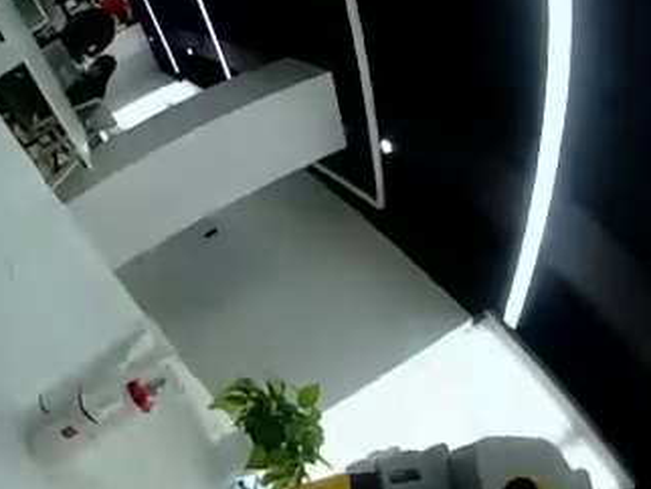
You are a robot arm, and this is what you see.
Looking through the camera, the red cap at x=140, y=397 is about 0.40 m away.
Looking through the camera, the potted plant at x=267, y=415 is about 1.15 m away.
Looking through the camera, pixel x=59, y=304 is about 0.63 m away.
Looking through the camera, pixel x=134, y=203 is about 2.76 m away.
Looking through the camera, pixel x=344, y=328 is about 3.10 m away.
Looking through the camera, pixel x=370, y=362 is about 2.90 m away.
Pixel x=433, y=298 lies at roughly 3.23 m from the camera.
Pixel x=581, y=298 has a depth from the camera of 2.35 m.
